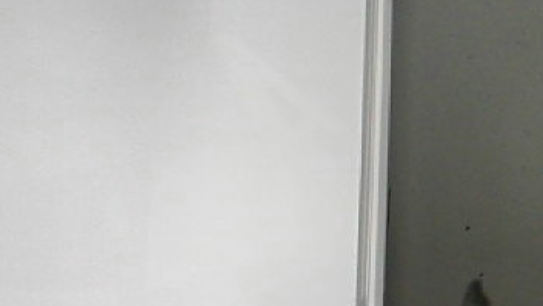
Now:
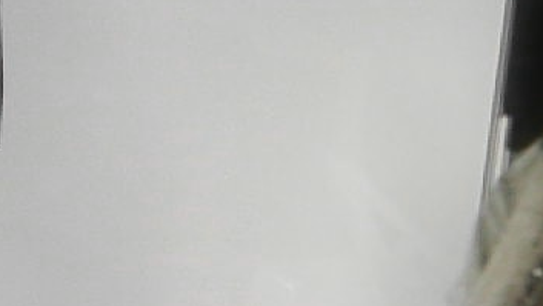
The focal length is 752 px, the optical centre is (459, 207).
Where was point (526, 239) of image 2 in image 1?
moved
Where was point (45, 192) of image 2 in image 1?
out of view
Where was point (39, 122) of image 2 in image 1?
out of view
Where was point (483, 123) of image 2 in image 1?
out of view
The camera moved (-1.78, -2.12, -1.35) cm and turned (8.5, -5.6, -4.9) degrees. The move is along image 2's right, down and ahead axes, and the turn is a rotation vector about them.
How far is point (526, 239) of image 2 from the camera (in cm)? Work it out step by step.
Match in image 1: it moved, so can't triangulate
Depth ≈ 9.4 cm
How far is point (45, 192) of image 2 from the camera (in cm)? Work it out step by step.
Match in image 1: out of view, so can't triangulate
Depth ≈ 26.3 cm
